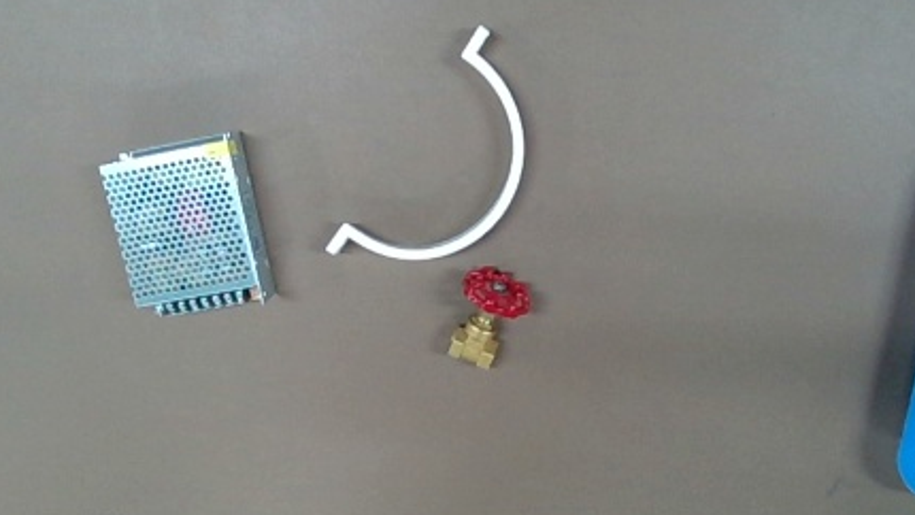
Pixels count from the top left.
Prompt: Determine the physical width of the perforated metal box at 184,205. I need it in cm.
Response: 10.6 cm.

